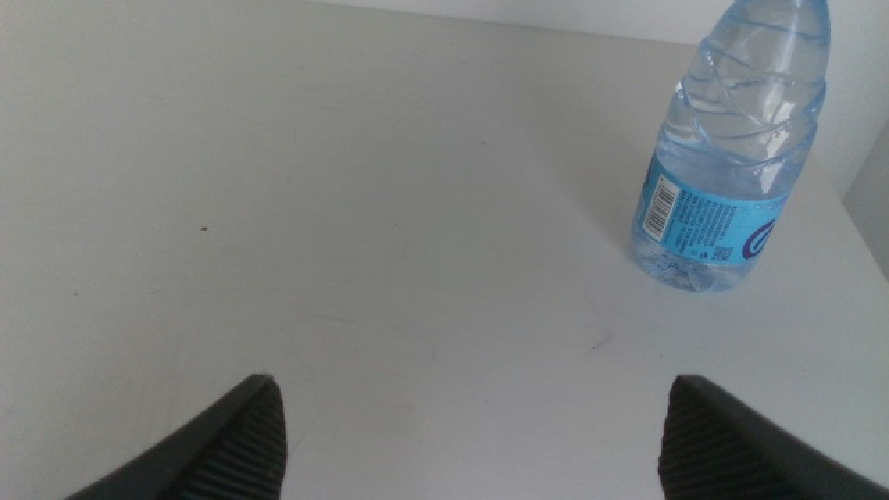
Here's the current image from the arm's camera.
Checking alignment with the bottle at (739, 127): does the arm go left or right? right
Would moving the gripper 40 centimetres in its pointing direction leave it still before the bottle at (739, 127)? no
